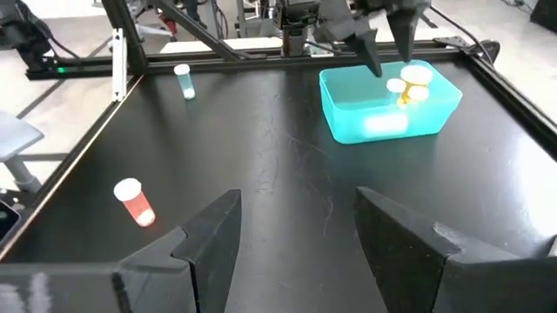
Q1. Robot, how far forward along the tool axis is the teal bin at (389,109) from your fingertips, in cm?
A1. Approximately 29.0 cm

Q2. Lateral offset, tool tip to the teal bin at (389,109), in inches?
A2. Right: 5.6 in

